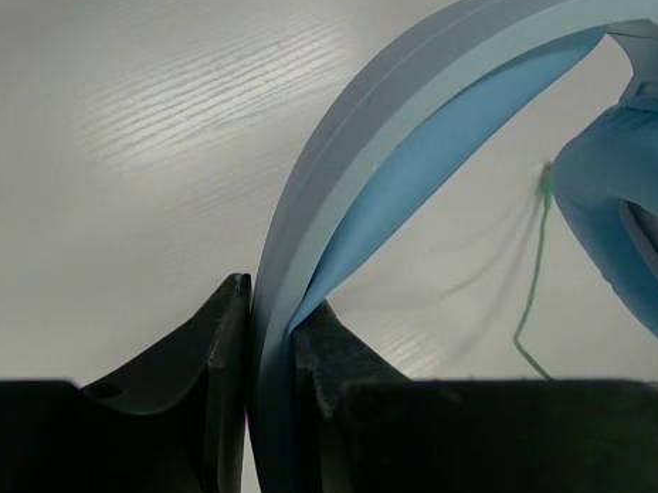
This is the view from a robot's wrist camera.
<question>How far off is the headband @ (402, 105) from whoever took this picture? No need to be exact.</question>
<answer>11 cm</answer>
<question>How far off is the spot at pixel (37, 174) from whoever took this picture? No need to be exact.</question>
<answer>33 cm</answer>
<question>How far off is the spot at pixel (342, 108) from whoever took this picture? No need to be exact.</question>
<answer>12 cm</answer>
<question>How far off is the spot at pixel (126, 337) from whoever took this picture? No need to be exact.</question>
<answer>34 cm</answer>
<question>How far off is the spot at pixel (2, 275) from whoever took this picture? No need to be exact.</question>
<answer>32 cm</answer>
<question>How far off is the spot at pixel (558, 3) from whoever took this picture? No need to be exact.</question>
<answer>11 cm</answer>
